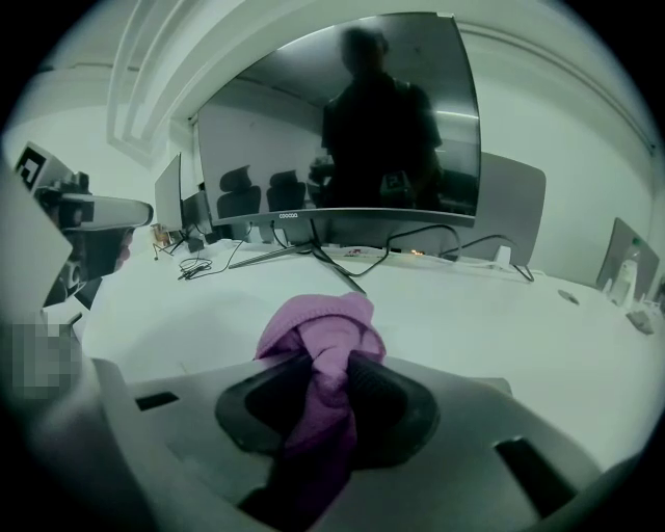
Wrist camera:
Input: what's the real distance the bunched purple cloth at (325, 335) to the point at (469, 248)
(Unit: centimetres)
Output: 37.8
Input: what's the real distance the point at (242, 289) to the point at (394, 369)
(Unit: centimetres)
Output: 26.9
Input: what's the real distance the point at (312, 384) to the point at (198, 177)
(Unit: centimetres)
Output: 150.9
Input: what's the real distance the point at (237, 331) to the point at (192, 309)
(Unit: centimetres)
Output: 12.1
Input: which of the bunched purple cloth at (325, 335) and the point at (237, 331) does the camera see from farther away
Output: point at (237, 331)
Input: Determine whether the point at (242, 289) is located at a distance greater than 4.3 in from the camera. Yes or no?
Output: Yes
